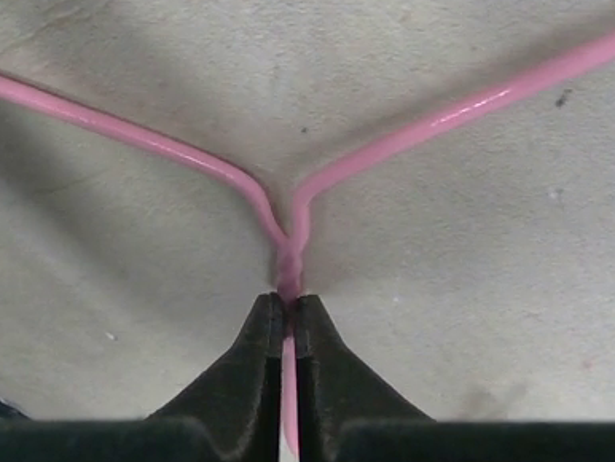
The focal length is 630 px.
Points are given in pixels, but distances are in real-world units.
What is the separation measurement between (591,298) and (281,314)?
7.2 centimetres

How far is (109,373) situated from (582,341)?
0.443 feet

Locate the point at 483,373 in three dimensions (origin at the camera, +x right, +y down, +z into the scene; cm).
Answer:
(4.6, 3.7, 16.4)

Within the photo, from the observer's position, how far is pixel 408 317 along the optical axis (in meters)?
0.157

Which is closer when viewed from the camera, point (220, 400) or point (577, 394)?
point (220, 400)

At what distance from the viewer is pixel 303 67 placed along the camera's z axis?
122 mm

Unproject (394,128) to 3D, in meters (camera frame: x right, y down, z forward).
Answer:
(0.017, -0.021, 0.127)

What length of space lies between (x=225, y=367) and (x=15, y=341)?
0.120 metres

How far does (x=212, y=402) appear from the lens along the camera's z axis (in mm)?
84

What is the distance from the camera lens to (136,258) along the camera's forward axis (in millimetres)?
160

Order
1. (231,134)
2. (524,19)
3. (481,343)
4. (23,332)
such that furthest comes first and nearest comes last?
(23,332)
(481,343)
(231,134)
(524,19)

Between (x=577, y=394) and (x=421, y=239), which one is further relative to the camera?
(x=577, y=394)

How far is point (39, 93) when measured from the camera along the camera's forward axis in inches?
5.33

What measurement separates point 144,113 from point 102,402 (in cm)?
10.9

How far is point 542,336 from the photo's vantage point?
0.504 ft

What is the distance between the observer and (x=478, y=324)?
0.154 metres

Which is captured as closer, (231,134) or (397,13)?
(397,13)

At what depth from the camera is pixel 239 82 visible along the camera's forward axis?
4.98 inches

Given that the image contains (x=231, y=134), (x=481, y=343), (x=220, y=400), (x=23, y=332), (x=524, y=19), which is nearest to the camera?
(x=220, y=400)

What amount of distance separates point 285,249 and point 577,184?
0.065 m

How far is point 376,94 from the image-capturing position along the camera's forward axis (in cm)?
12.4

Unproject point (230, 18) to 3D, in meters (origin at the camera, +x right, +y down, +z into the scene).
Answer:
(-0.015, -0.040, 0.119)

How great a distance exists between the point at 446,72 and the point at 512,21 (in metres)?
0.014
